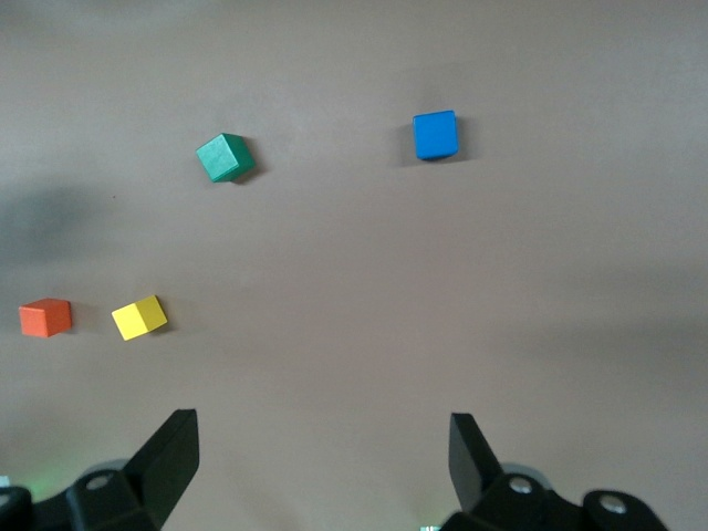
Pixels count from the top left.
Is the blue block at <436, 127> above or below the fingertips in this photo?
The blue block at <436, 127> appears above the fingertips in the photo.

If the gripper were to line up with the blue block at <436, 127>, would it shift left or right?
From what I can see, right.

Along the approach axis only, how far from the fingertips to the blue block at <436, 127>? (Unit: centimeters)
The blue block at <436, 127>: 36 cm.

